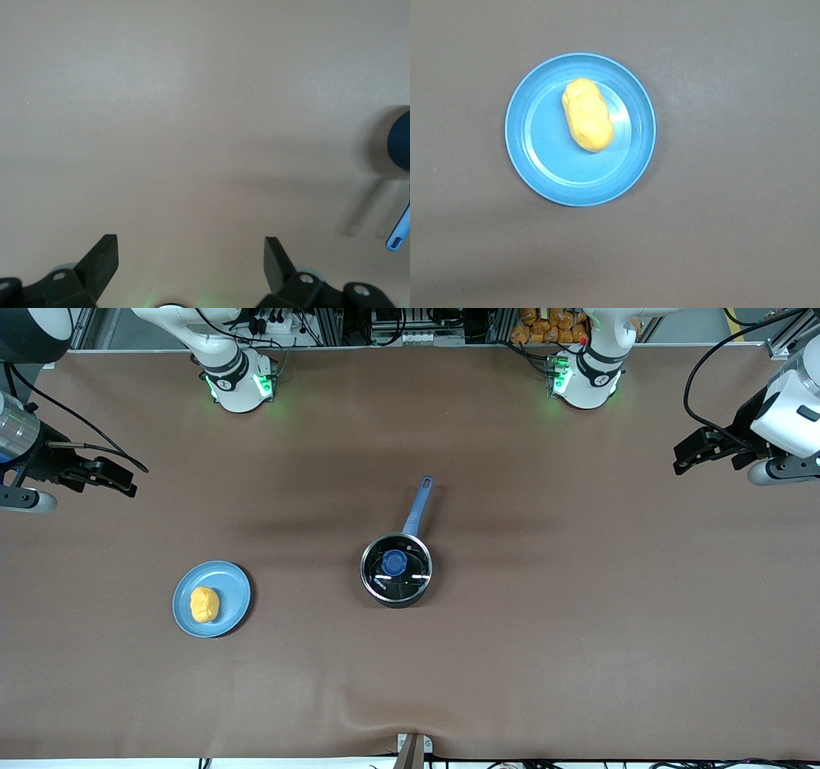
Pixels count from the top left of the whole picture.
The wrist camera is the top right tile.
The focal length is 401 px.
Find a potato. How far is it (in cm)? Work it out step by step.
Location: (588, 116)
Endpoints: (577, 78), (597, 151)
Apparent size = √((597 - 577)² + (151 - 78)²) = 76 px
True size ≈ 9.4 cm
Distance = focal length × true size / apparent size = 401 × 9.4 / 76 = 49.6 cm
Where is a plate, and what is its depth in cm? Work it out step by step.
Location: (543, 160)
Endpoints: (580, 54), (580, 206)
Apparent size = 206 - 54 = 152 px
True size ≈ 19.9 cm
Distance = focal length × true size / apparent size = 401 × 19.9 / 152 = 52.5 cm
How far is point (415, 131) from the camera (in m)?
0.545
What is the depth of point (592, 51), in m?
0.527
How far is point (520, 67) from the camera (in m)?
0.531
